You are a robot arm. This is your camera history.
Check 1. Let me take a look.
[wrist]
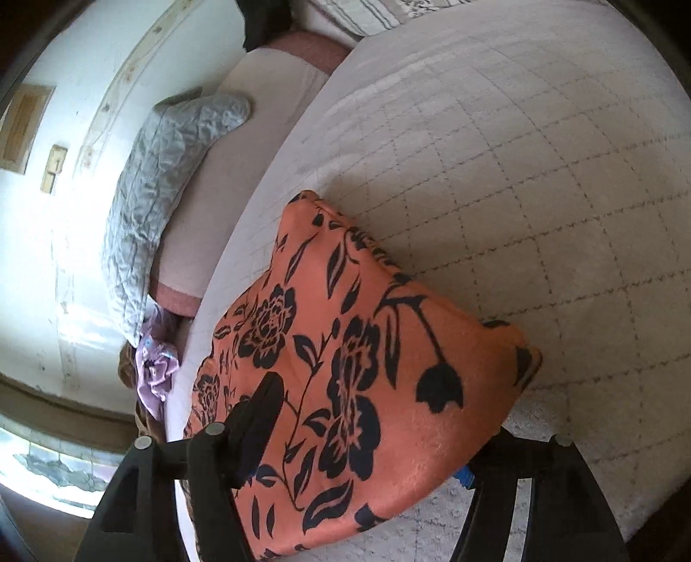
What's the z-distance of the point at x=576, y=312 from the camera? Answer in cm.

7.8 cm.

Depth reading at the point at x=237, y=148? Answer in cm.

44.6 cm.

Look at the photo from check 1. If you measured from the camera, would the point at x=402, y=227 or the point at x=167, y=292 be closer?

The point at x=402, y=227.

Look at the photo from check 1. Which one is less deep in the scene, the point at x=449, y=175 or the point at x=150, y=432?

The point at x=449, y=175.

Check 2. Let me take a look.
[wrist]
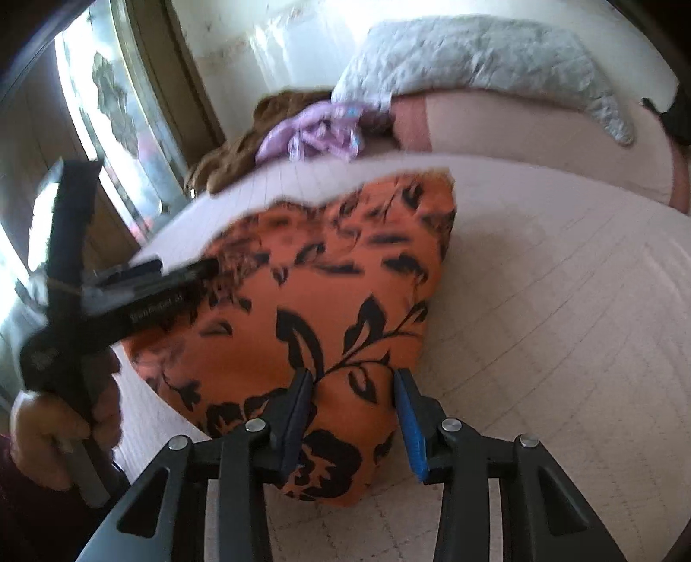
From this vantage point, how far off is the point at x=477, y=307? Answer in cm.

19.1 cm.

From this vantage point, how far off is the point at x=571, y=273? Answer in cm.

18.4 cm.

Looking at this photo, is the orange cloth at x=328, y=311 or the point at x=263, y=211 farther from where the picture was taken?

The point at x=263, y=211.

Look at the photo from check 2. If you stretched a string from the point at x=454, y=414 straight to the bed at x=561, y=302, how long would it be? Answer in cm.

13.4 cm.

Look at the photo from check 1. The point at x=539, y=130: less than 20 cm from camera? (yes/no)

Yes.

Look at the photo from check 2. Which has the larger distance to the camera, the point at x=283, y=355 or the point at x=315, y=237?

The point at x=315, y=237.

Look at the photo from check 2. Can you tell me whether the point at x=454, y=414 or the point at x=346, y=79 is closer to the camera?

The point at x=454, y=414.

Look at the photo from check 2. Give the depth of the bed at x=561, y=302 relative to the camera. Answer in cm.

16.9 cm.

